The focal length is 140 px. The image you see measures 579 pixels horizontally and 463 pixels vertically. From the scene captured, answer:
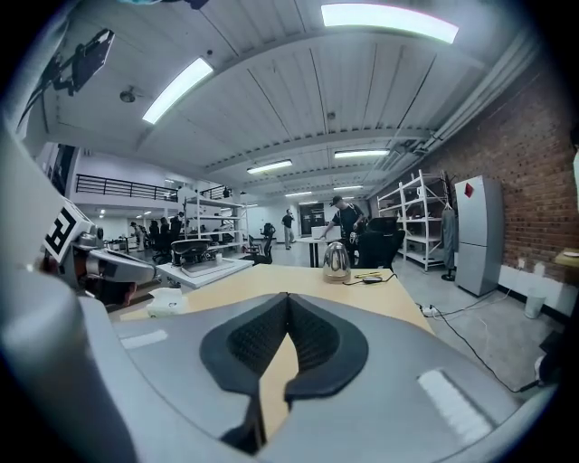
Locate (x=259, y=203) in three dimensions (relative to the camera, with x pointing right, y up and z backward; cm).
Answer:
(-130.1, 98.4, -560.3)

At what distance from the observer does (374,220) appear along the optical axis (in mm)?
1138

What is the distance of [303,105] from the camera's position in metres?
1.66

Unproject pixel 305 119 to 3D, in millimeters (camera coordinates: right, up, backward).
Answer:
(260, 1834, -1992)

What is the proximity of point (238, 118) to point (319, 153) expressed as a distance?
2120mm

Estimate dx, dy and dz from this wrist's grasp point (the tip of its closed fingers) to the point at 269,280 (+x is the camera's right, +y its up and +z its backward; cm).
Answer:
(-11.8, -27.0, -66.6)

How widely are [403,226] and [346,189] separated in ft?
8.48

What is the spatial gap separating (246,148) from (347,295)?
3272 millimetres

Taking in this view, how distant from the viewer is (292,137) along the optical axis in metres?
2.49

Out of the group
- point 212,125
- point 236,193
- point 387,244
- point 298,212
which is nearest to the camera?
point 387,244

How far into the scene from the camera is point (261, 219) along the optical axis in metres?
5.58

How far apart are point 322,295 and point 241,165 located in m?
3.95

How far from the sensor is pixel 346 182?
4.83 m

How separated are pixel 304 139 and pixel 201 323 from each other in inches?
121.85

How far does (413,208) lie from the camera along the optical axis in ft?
8.91

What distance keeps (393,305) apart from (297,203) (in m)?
5.28

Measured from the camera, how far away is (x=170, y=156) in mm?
2409

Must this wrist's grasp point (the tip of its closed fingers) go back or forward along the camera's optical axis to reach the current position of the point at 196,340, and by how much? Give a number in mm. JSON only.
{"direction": "back", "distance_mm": 64}

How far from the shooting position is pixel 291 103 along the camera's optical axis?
1623 mm

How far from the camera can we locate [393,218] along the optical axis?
107.6 cm

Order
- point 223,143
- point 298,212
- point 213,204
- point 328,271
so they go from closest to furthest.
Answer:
point 328,271 < point 223,143 < point 213,204 < point 298,212

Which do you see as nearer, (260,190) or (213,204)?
(213,204)

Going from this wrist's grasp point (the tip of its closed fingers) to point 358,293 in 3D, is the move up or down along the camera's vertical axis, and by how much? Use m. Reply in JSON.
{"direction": "down", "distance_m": 0.244}

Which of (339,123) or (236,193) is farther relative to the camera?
(236,193)

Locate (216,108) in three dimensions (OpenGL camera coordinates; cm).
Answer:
(-110.4, 176.6, -152.2)

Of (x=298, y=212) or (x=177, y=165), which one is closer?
(x=177, y=165)

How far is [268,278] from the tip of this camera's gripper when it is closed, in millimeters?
762
